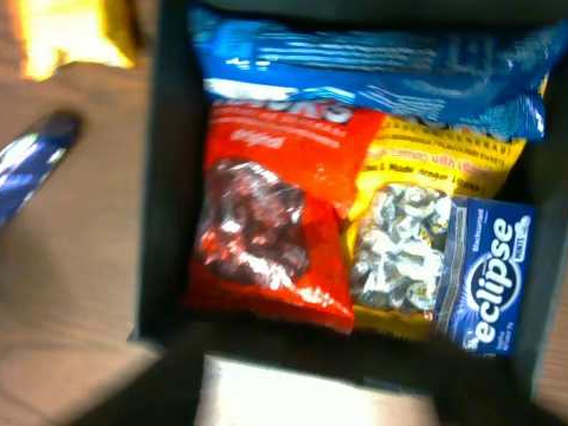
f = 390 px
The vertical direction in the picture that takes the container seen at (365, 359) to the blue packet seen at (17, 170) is up.
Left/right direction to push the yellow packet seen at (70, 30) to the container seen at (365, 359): right.
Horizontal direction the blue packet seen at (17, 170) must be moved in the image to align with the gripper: right.
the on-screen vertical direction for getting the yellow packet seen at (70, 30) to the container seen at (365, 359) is down
